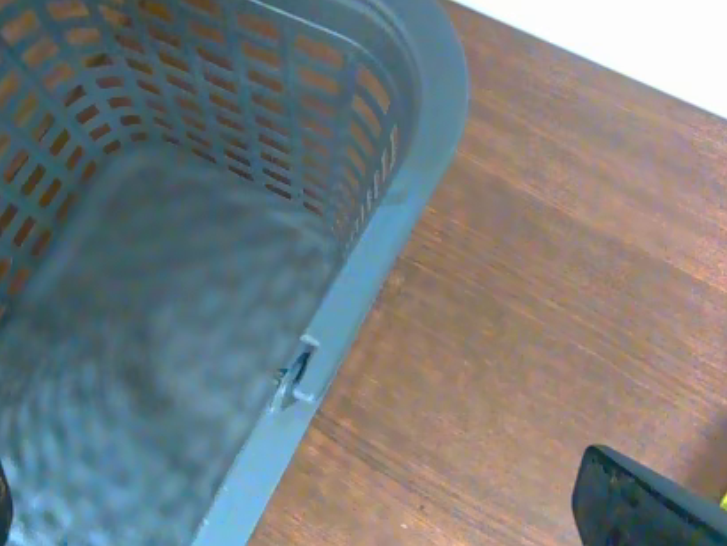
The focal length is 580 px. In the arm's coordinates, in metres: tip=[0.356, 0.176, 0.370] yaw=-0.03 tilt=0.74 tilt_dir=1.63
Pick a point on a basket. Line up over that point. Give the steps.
Basket: at (422, 119)
Where the gripper would land: (332, 451)
Error right in the picture: about 0.038 m
Error up in the picture: about 0.116 m
Picture right, in the arm's axes = (cos(yaw), sin(yaw)) = (cos(-0.03), sin(-0.03)) = (1.000, -0.030)
Picture up, in the arm's axes = (-sin(yaw), cos(yaw)) = (0.030, 1.000)
Move = error right * picture right + error up * picture up = 0.038 * (1.000, -0.030) + 0.116 * (0.030, 1.000) = (0.041, 0.115) m
Target = tip + move = (0.356, 0.176) + (0.041, 0.115) = (0.397, 0.291) m
Length of the move = sqrt(0.041^2 + 0.115^2) = 0.122 m
Lined up before moving (within 0.02 m)? 0.122 >= 0.02, so no
